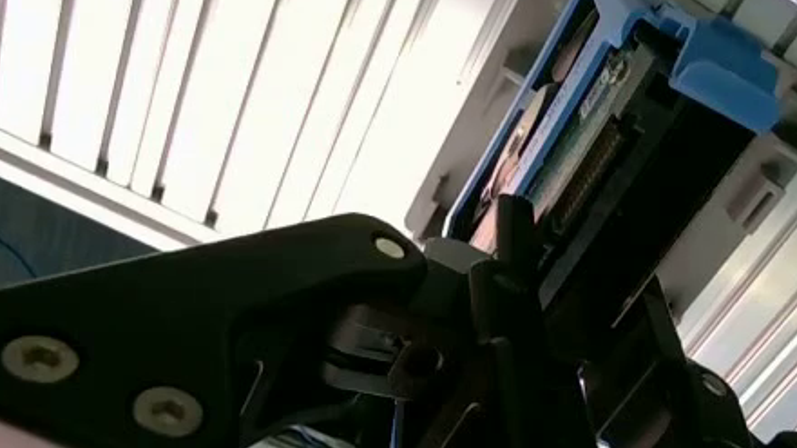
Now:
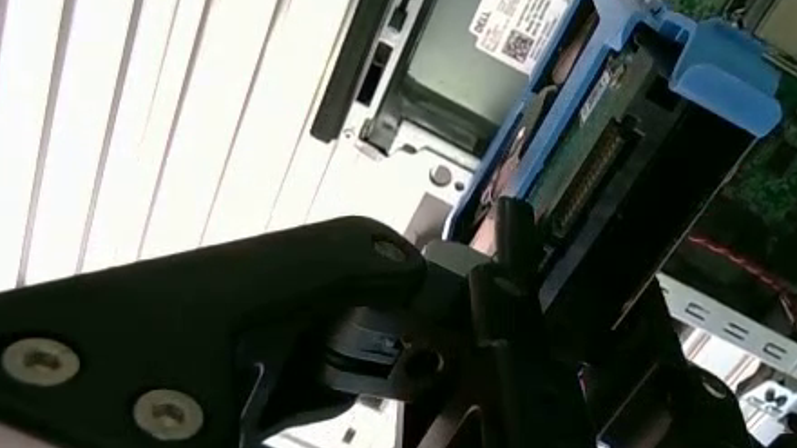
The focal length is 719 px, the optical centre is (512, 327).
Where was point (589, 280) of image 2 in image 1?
moved
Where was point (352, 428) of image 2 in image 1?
hidden
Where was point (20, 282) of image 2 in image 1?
[46, 121]
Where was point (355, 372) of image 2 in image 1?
on the gripper
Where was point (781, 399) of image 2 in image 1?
out of view
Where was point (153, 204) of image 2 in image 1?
[202, 16]
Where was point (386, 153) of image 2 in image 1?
out of view
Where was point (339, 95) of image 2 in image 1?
out of view
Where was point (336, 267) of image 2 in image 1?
on the gripper
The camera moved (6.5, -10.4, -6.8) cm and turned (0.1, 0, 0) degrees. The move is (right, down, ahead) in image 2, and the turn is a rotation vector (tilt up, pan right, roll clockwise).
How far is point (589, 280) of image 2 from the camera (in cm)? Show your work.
Same point in image 1: it moved, so can't triangulate
Depth ≈ 13.6 cm
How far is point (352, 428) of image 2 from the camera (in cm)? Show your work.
Same point in image 1: hidden, so can't triangulate
Depth ≈ 60.5 cm
